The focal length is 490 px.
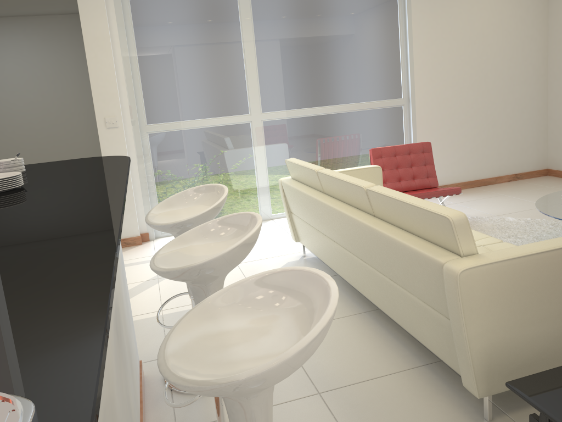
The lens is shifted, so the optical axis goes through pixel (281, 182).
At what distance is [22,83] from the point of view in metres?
8.49

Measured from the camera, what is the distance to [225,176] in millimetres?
5627

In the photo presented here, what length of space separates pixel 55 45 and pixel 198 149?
4761 millimetres

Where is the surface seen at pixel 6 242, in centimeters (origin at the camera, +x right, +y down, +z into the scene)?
(-59, 13, 105)

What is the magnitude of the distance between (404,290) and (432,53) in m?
4.40

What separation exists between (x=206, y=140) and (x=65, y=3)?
4.12m

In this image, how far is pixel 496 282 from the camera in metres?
1.94

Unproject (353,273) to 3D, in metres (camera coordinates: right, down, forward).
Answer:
(0.47, 0.60, 3.17)

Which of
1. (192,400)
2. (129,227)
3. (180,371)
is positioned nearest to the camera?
(180,371)

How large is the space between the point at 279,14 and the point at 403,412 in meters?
4.48

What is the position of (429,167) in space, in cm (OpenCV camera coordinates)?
(161, -16, 527)

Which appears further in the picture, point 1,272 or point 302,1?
point 302,1

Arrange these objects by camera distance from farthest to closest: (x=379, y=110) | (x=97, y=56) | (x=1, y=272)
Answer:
(x=379, y=110) → (x=97, y=56) → (x=1, y=272)

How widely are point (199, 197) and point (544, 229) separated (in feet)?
11.2

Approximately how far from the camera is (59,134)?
345 inches

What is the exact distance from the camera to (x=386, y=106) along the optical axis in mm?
6068

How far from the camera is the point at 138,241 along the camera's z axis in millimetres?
5289

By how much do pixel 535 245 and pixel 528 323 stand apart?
33 centimetres

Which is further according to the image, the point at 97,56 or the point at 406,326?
the point at 97,56

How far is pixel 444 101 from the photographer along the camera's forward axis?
20.4ft

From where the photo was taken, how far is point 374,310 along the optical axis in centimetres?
324

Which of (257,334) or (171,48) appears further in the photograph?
(171,48)

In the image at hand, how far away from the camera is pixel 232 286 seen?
1.36m
